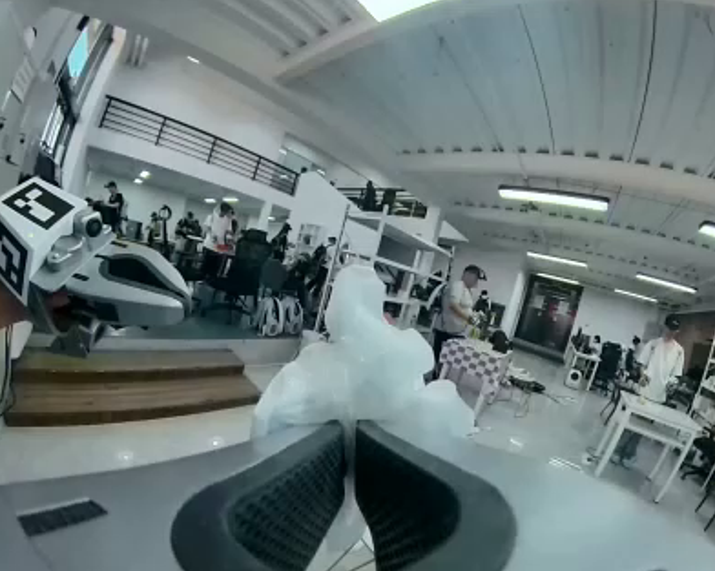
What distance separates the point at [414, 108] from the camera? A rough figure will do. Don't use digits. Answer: Eight feet.
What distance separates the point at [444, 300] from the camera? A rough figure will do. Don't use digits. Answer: Twelve feet.
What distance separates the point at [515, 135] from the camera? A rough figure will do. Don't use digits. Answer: Eight feet.
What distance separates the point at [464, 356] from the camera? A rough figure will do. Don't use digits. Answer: Ten feet.
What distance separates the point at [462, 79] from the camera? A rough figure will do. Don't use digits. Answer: Six feet.
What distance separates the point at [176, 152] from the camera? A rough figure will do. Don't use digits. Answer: Twenty-one feet.
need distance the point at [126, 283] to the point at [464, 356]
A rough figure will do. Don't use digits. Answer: Eleven feet.
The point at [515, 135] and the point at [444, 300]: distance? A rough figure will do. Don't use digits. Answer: Seven feet.
